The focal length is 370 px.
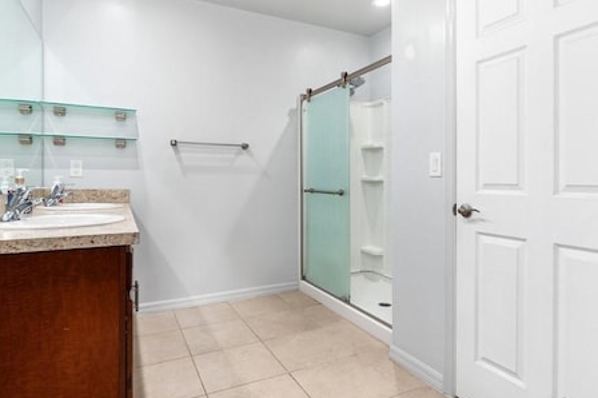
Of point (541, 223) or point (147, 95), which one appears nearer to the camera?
point (541, 223)

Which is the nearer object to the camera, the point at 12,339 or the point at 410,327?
the point at 12,339

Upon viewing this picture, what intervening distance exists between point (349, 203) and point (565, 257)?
168 cm

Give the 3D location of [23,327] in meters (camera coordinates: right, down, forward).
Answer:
(-0.78, 0.36, 1.09)

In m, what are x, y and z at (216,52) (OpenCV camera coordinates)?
(-0.68, -1.23, 3.08)

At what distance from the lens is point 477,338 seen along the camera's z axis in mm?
1567

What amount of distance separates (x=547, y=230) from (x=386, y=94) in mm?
2521

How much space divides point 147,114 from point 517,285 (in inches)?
106

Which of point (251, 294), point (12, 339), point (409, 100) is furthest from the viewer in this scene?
point (251, 294)

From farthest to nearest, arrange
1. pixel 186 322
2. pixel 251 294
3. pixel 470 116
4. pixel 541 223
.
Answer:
pixel 251 294
pixel 186 322
pixel 470 116
pixel 541 223

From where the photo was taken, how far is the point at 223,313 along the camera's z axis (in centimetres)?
288

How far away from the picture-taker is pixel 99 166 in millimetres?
2737

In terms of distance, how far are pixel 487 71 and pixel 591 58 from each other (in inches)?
15.3

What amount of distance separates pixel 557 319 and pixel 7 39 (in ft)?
8.91

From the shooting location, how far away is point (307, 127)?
329 cm

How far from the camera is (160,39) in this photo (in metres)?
2.90

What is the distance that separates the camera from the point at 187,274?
303 cm

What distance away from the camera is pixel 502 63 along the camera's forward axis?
55.9 inches

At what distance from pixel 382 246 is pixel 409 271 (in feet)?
4.95

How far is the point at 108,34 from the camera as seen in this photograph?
275 cm

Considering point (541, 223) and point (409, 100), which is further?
point (409, 100)

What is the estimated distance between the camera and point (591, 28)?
113cm

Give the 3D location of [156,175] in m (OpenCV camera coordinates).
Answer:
(-1.10, -0.19, 2.91)
